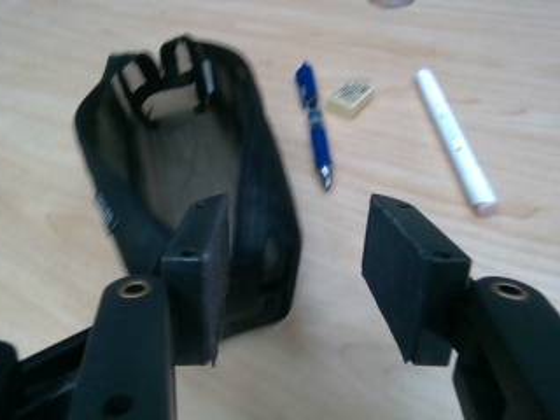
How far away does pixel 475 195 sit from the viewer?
22.8 cm

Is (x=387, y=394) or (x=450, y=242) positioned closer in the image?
(x=450, y=242)

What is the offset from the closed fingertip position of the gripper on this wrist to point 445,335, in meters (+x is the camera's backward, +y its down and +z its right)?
(0.032, 0.017, 0.031)

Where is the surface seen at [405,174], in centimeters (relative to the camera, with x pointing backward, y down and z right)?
(-25.3, -2.4, 8.1)

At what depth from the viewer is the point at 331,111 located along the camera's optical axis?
29.8 cm

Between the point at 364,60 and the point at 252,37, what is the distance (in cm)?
11.9

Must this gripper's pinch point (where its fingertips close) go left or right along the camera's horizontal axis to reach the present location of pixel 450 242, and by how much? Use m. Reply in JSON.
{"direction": "right", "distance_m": 0.033}

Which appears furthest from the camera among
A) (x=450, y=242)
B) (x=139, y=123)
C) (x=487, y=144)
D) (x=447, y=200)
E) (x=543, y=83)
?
(x=543, y=83)

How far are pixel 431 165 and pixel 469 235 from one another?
2.29 inches

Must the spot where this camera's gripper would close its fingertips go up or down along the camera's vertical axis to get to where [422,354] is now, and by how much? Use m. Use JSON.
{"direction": "down", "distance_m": 0.022}

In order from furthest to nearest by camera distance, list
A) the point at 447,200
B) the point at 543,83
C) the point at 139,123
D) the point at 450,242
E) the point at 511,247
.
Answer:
the point at 543,83 > the point at 139,123 > the point at 447,200 > the point at 511,247 > the point at 450,242

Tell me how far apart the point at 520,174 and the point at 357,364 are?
0.167 meters

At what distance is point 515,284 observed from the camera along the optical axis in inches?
2.90

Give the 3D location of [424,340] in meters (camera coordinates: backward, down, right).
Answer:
(-0.081, 0.027, 0.030)

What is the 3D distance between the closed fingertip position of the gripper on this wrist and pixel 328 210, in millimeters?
127

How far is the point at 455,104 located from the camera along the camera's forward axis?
0.299 m

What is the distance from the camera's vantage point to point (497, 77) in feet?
1.045

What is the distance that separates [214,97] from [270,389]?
0.207 m

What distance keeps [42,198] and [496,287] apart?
27.5 cm

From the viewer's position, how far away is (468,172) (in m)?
0.239

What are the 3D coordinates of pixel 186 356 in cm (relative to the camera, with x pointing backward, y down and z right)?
(-7.8, 3.0, -2.0)

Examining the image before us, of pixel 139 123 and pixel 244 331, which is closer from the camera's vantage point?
pixel 244 331

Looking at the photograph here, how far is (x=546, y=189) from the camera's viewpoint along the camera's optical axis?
24.0 centimetres

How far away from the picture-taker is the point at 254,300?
15.3 cm

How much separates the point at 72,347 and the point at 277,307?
11.2cm

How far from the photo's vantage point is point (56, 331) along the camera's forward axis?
19.2cm

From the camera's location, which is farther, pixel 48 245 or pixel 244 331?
pixel 48 245
